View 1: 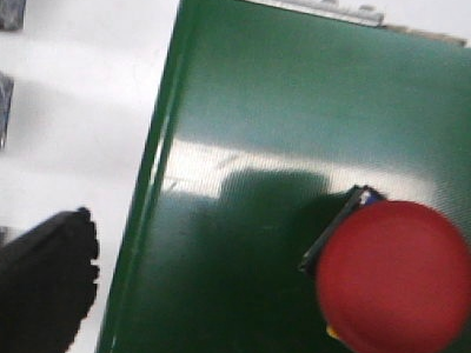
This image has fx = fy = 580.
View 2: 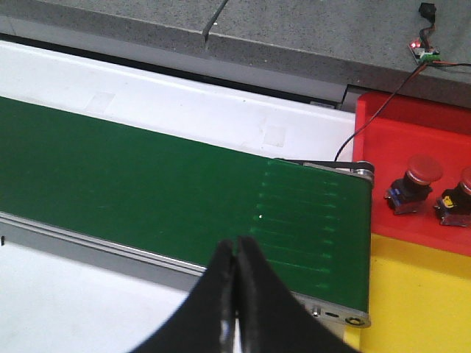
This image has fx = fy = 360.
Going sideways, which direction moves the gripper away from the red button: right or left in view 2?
Left
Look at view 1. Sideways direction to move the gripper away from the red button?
Left
